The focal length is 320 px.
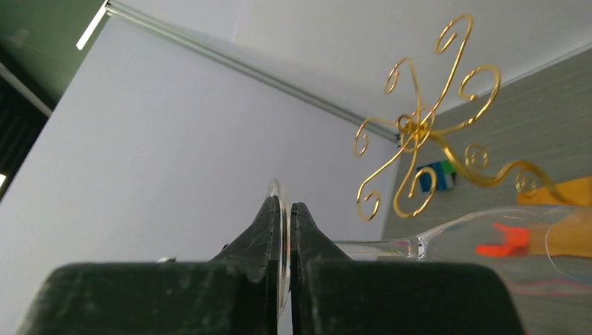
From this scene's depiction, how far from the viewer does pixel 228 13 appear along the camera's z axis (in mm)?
778

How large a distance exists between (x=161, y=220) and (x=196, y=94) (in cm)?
35.9

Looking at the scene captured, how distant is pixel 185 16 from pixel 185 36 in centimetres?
7.2

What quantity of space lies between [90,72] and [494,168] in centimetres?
98.2

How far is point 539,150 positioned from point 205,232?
2.487 feet

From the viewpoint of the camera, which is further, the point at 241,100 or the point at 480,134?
the point at 241,100

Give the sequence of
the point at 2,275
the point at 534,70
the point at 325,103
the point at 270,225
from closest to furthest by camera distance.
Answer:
1. the point at 270,225
2. the point at 534,70
3. the point at 2,275
4. the point at 325,103

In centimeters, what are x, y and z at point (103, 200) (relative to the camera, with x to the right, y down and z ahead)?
(-47.2, 8.0, 77.6)

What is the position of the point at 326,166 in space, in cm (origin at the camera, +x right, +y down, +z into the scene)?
(9.4, -0.2, 100.3)

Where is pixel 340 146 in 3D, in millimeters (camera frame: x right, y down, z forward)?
(142, -67, 1032)

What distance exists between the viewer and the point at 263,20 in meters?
0.763

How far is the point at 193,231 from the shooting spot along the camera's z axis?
837mm

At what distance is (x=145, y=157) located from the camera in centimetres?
82.6

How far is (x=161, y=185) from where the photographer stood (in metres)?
0.829

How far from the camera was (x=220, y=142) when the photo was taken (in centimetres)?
90.1

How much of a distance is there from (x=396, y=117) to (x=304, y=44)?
1.217 feet

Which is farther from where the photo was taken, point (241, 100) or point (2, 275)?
point (241, 100)

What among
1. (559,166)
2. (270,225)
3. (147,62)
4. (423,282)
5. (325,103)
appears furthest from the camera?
(325,103)

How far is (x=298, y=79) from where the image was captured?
3.115ft

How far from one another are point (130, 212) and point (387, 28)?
2.432 ft

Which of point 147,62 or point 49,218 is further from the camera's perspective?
point 147,62

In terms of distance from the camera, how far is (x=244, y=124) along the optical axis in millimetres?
935

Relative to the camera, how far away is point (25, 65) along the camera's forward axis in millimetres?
2049
